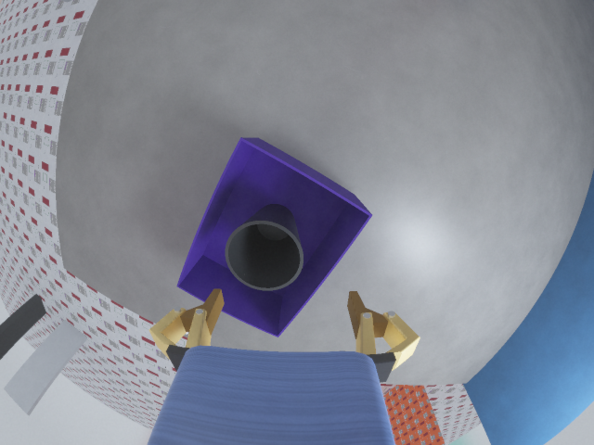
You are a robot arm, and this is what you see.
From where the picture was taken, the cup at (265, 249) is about 0.27 m away.
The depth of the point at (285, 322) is 0.25 m.
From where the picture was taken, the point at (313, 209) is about 0.28 m away.
